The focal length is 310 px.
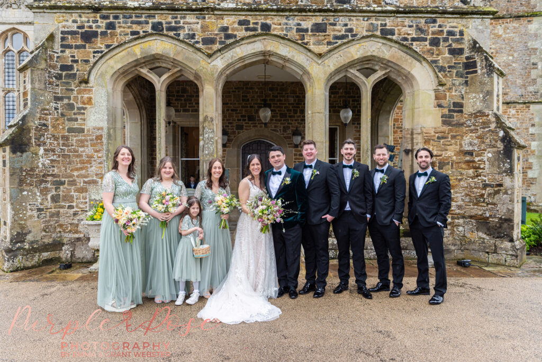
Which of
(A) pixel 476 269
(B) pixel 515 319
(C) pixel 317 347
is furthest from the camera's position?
(A) pixel 476 269

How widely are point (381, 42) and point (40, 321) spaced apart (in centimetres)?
677

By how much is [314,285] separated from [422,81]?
449cm

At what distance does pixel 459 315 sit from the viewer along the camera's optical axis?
355 cm

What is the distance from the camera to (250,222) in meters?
3.92

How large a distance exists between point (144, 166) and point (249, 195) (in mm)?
6422

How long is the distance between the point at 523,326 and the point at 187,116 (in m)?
9.43

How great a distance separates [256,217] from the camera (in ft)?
12.3

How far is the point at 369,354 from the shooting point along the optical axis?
2.75 meters

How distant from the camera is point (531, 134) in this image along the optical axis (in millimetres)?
12461

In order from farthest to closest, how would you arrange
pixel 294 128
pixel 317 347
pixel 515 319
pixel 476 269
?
pixel 294 128, pixel 476 269, pixel 515 319, pixel 317 347

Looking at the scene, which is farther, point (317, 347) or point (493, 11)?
point (493, 11)

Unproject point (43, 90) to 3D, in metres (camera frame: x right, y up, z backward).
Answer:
(-4.09, 1.63, -5.62)

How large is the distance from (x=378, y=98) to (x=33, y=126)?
839cm

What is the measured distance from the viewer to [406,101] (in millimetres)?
6371

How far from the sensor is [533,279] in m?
4.89

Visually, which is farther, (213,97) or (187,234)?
(213,97)

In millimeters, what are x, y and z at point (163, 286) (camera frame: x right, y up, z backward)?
(-1305, -1273, -3795)

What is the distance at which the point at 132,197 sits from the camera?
3.79m

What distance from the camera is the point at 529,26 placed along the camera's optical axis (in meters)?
12.2

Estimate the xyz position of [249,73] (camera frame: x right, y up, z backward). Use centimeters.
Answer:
(-61, 308, -897)

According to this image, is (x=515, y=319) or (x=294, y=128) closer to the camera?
(x=515, y=319)

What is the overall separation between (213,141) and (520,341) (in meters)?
5.16
